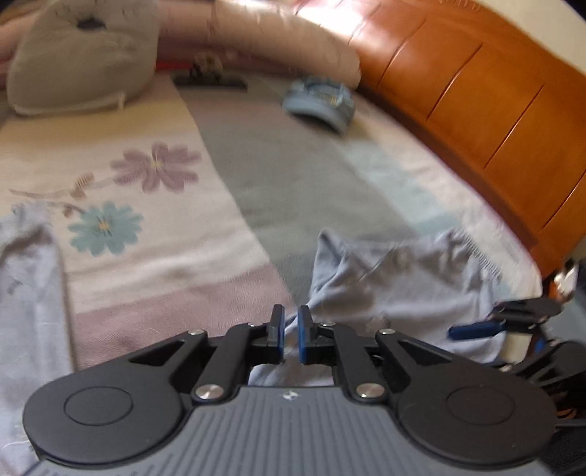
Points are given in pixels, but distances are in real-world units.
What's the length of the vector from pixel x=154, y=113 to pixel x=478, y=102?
34.7 inches.

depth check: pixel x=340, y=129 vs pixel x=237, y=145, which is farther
Pixel x=340, y=129.

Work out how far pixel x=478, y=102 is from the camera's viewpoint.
24.2 inches.

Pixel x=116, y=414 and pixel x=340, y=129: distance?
22.9 inches.

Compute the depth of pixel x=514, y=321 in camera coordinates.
7.8 inches.

